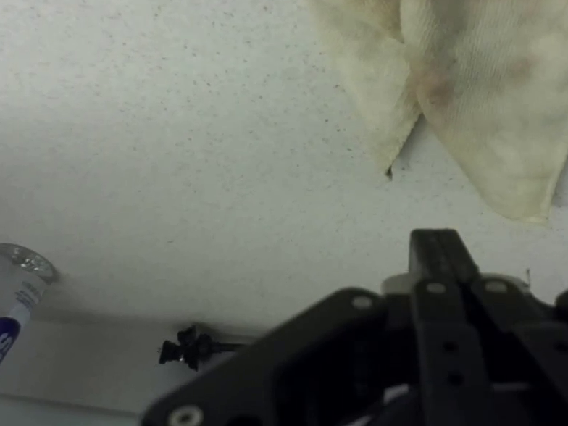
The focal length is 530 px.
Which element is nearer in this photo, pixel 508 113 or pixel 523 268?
pixel 508 113

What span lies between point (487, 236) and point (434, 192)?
0.061 metres

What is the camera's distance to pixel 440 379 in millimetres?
88

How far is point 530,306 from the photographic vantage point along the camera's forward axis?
117 millimetres

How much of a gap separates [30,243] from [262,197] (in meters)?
0.316

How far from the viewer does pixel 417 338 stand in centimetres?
10.1

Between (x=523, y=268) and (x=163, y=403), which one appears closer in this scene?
(x=163, y=403)

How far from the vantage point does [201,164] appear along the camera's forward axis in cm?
43.1

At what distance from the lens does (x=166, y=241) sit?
53.8 cm

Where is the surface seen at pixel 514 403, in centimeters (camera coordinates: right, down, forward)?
(4.0, 3.3, 9.0)

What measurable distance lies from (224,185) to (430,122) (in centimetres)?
19.3

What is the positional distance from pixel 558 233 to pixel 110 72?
1.114 feet

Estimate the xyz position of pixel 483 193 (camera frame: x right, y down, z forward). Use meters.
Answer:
(0.131, -0.013, 0.339)

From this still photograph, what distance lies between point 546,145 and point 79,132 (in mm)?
348

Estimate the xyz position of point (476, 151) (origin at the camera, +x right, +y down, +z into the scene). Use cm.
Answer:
(11.8, -3.8, 31.7)

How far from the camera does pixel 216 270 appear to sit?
555 mm

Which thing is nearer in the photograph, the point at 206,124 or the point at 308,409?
the point at 308,409

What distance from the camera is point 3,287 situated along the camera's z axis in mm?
603

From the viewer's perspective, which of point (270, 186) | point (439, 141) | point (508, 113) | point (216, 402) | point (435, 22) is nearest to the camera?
point (216, 402)

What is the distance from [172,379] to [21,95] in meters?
0.382

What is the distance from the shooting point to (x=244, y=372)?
0.099 metres

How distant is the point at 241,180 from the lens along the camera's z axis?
432mm

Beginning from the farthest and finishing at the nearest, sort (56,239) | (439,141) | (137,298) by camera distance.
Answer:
(137,298), (56,239), (439,141)
